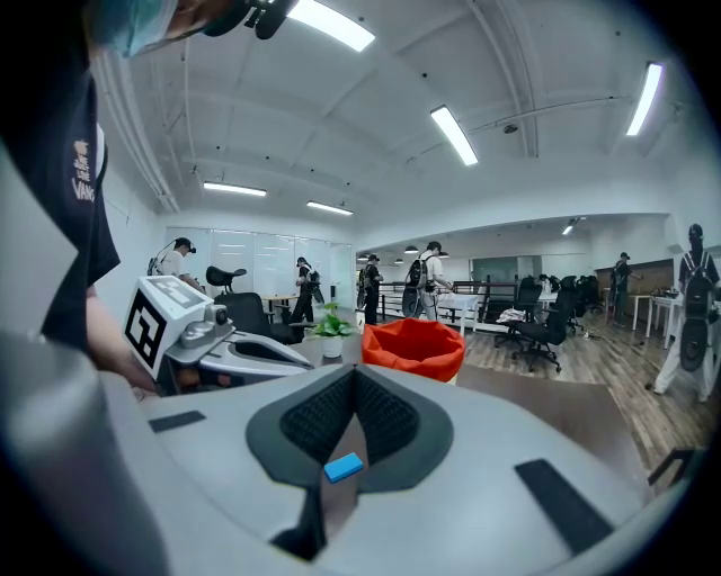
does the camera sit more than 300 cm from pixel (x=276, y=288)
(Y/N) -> Y
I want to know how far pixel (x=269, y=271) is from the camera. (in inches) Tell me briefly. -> In camera coordinates, pixel (x=269, y=271) has a depth of 161.8 in.
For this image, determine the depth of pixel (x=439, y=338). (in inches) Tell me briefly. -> Pixel (x=439, y=338) sits 12.6 in from the camera.
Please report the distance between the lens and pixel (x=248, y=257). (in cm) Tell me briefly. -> Pixel (x=248, y=257) is at a depth of 376.9 cm.
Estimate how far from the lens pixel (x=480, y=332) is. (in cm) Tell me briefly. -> Pixel (x=480, y=332) lies at roughly 279.9 cm from the camera.
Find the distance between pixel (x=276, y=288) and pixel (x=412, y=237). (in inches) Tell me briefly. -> The direct distance between pixel (x=276, y=288) and pixel (x=412, y=237) works out to 149.6 in.
